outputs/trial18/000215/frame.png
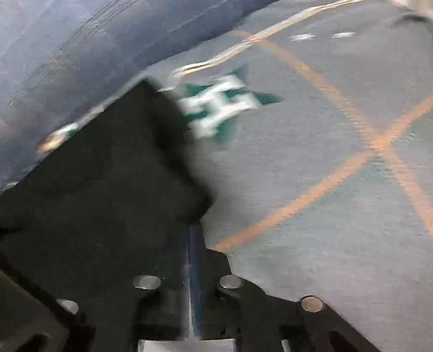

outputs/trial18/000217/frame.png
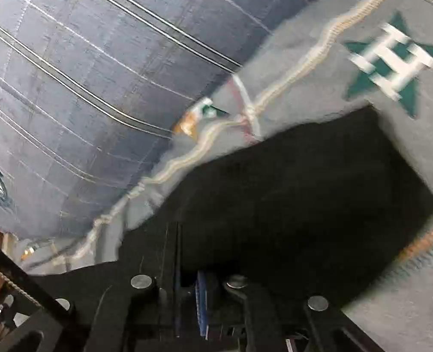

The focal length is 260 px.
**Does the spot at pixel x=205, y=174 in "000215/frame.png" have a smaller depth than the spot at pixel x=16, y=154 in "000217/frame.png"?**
yes

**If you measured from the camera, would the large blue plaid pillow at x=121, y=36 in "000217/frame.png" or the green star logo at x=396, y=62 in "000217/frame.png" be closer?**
the green star logo

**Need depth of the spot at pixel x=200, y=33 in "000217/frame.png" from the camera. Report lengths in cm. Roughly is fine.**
around 31 centimeters

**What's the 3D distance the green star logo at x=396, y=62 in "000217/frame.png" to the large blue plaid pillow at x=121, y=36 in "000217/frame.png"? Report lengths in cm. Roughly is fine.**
around 33 centimeters

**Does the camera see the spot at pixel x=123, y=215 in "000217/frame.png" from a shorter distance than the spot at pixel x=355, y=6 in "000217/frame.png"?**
no

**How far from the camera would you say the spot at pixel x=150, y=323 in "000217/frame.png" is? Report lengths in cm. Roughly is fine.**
around 6 centimeters

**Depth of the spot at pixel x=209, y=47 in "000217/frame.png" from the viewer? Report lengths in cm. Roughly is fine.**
around 32 centimeters

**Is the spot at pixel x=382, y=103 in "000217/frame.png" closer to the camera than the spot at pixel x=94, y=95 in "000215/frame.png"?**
yes

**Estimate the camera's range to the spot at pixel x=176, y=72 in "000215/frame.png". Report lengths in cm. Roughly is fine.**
around 30 centimeters

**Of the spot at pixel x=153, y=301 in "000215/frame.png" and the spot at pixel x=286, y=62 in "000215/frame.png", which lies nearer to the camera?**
the spot at pixel x=153, y=301 in "000215/frame.png"

